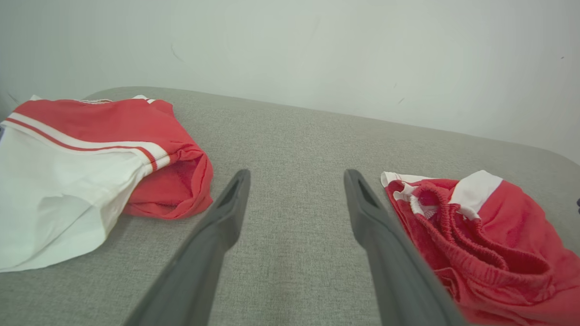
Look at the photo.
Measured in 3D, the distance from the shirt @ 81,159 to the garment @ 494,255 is 34 cm.
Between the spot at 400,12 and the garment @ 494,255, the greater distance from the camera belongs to the spot at 400,12.
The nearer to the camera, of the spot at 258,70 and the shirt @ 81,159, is the shirt @ 81,159.
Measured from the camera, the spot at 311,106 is 60 cm away.
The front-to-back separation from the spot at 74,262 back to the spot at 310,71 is 38 cm.
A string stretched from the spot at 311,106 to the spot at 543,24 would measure 57 cm.
